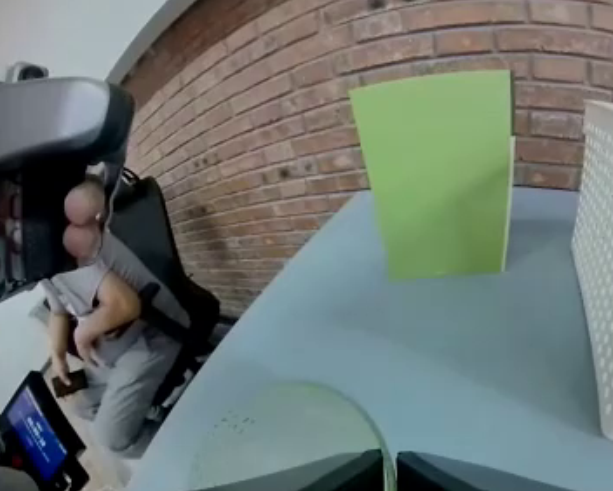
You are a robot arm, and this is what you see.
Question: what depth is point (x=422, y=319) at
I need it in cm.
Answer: 28 cm

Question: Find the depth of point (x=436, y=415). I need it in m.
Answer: 0.18 m

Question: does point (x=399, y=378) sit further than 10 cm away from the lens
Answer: yes

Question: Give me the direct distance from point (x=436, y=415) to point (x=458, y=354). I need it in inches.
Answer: 3 in

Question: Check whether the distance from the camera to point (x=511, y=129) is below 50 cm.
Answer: yes

